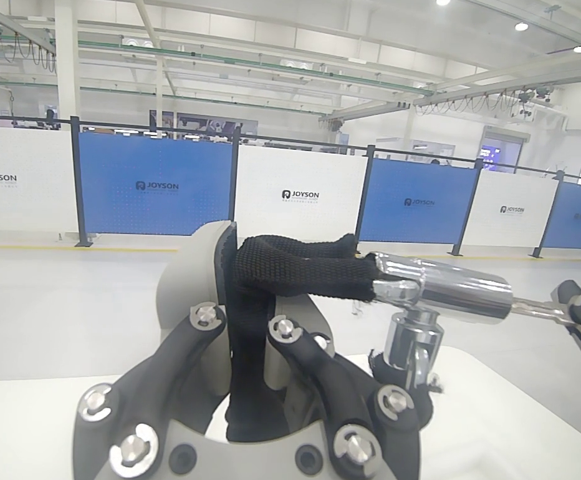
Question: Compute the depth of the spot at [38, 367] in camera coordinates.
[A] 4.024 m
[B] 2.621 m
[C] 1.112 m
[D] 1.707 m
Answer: C

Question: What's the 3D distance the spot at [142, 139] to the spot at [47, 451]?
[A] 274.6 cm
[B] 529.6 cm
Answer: A

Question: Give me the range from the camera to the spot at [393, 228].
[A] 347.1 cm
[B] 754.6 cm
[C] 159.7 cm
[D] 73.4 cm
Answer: A

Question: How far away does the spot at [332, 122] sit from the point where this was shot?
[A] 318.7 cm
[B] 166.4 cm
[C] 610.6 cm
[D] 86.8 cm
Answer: C

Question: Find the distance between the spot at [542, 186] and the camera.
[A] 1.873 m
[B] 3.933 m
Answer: B

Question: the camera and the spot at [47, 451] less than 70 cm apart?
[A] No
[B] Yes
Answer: B

